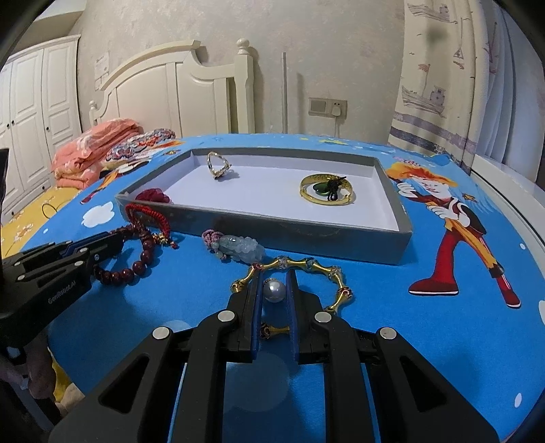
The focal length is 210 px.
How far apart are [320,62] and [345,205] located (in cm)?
87.4

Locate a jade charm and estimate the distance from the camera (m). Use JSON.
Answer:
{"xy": [240, 247], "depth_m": 0.144}

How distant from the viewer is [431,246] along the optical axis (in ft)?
0.521

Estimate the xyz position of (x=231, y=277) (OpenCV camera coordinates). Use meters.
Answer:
(-0.030, 0.037, 0.144)

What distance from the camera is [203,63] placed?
2.704 ft

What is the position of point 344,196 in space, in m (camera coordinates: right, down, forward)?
(0.078, -0.031, 0.222)

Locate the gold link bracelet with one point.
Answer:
(307, 264)

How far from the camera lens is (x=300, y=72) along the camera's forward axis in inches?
30.04

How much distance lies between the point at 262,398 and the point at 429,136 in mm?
742

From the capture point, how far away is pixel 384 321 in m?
0.108

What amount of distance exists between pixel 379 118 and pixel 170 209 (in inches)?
38.00

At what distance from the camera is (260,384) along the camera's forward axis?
0.084m

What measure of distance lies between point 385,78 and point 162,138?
3.347 feet

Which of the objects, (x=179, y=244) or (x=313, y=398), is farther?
(x=179, y=244)

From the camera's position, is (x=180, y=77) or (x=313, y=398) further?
(x=180, y=77)

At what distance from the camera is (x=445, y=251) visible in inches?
5.96

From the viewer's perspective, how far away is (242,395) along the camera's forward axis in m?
0.079

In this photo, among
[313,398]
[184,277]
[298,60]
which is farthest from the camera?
[298,60]

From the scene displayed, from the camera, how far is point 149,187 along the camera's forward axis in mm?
240
